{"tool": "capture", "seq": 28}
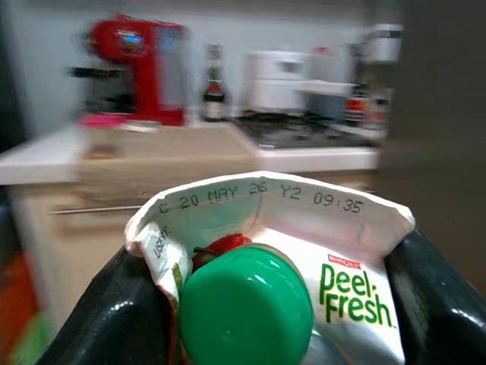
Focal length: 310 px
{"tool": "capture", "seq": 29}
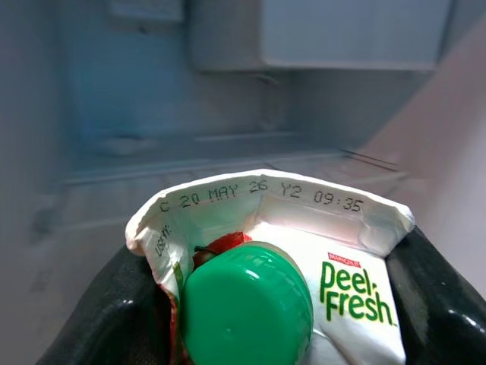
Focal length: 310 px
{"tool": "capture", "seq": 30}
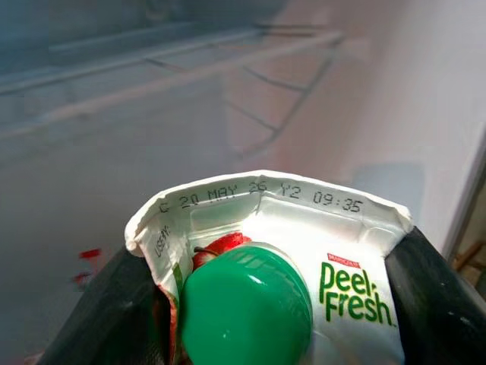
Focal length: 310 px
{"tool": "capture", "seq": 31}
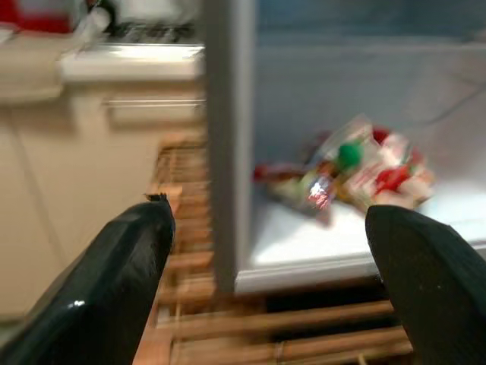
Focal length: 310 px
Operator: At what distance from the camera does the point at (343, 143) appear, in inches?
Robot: 13.3
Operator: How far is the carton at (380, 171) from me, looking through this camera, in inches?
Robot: 12.8
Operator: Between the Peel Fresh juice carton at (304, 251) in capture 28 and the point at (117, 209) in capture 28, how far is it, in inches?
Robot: 22.6
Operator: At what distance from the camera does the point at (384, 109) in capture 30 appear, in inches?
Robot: 8.7
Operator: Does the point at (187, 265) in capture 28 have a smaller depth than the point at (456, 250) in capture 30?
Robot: yes
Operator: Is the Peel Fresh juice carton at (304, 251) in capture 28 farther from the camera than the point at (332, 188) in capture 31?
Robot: no
